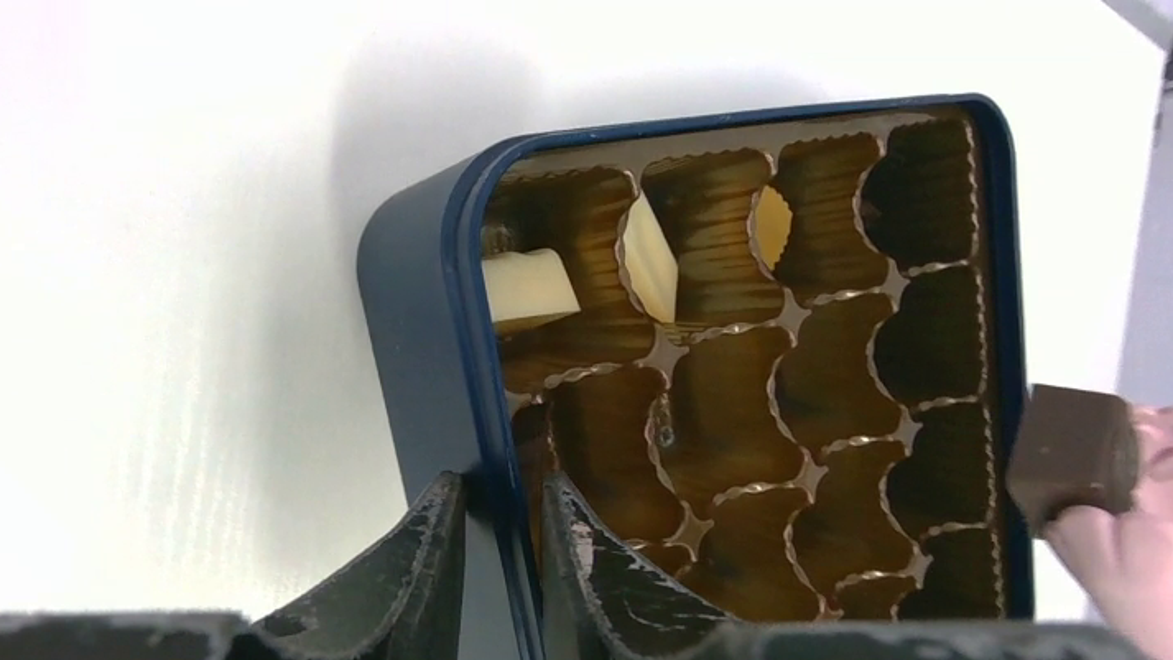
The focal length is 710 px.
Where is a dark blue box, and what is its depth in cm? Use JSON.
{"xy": [889, 275], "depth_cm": 18.3}
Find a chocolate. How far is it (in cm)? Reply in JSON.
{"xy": [1071, 469], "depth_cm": 14.3}
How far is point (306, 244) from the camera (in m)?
0.163
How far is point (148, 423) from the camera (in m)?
0.146
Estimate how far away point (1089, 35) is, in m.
0.325
